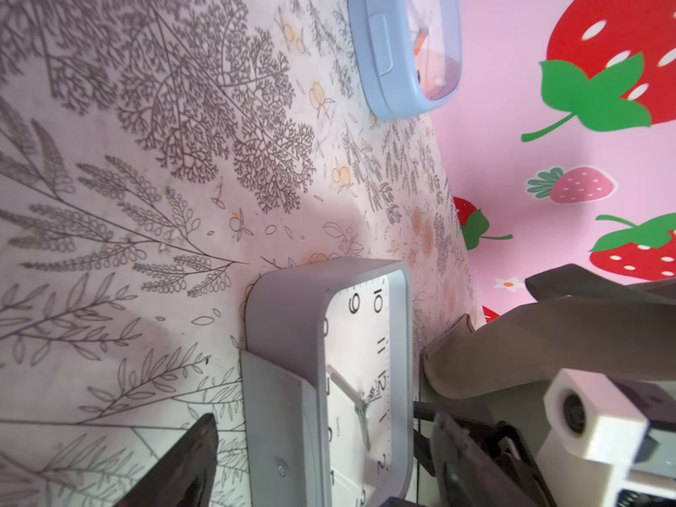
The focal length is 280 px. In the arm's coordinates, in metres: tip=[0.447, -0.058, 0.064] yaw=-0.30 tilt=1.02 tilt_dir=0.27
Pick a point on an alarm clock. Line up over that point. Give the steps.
Alarm clock: pixel (305, 344)
Spot straight below the gripper: (298, 411)
Offset right in the picture ≈ 0.001 m
Offset up in the picture ≈ 0.022 m
Picture right, in the arm's axes = (cos(yaw), sin(yaw)) = (cos(-0.30), sin(-0.30)) = (0.955, -0.296)
Picture up, in the arm's axes = (-sin(yaw), cos(yaw)) = (0.296, 0.955)
Move = offset right · picture right + offset up · picture up = 0.001 · (0.955, -0.296) + 0.022 · (0.296, 0.955) = (0.007, 0.021) m
Target = tip + move = (0.447, -0.058) + (0.007, 0.021) = (0.454, -0.037) m
Distance to move = √(0.007² + 0.021²) = 0.022 m
Lined up to begin with (within 0.02 m)? 0.022 ≥ 0.02, so no
